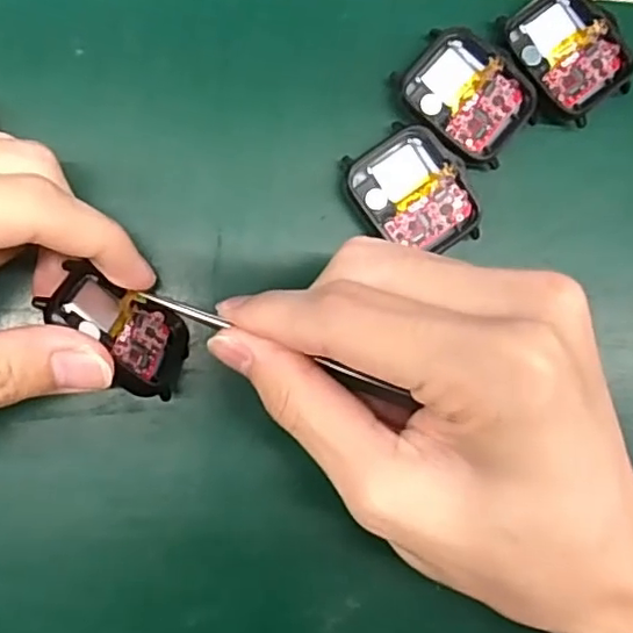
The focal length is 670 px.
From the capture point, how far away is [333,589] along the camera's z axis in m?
0.233

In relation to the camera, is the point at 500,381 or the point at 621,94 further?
the point at 621,94

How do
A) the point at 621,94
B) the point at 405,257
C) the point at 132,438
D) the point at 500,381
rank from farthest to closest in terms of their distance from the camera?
1. the point at 621,94
2. the point at 132,438
3. the point at 405,257
4. the point at 500,381

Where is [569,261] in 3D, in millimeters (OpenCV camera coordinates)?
(92, -20, 251)

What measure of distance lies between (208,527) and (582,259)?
0.541ft

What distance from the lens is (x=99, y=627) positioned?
8.75 inches

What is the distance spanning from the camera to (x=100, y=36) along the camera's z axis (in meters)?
0.228

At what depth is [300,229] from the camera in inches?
9.23

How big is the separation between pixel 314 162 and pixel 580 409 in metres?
0.123

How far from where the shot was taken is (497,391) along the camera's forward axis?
16.0 centimetres

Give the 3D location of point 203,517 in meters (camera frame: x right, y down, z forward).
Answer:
(-0.039, 0.068, 0.227)

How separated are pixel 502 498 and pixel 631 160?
0.496 ft

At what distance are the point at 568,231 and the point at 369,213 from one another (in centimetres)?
7.8

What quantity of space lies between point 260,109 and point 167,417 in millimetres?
114

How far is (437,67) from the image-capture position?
0.238 metres

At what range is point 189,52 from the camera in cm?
23.3

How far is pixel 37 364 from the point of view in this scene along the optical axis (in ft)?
0.587

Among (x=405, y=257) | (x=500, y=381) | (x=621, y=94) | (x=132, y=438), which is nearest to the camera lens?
(x=500, y=381)

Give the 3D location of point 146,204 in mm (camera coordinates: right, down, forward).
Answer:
(-60, -39, 230)

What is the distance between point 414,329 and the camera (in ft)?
0.550

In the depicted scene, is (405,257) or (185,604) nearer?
(405,257)

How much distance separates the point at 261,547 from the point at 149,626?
45mm
